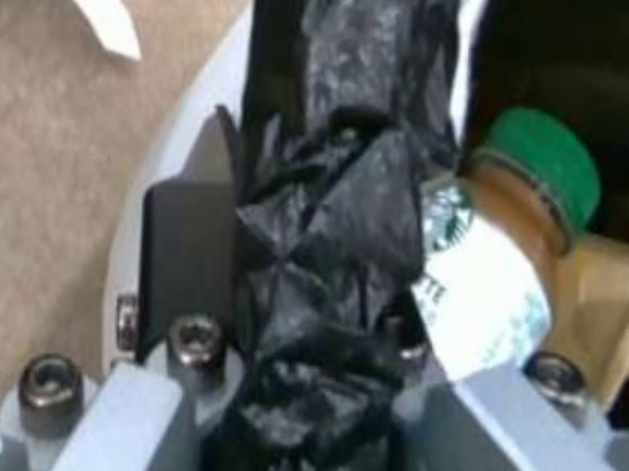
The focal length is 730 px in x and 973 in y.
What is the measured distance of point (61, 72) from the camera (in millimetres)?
444

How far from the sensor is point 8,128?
0.42 m

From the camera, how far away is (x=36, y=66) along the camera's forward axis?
17.19 inches

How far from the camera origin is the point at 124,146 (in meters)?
0.45

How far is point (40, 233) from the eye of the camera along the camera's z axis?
41.1 cm
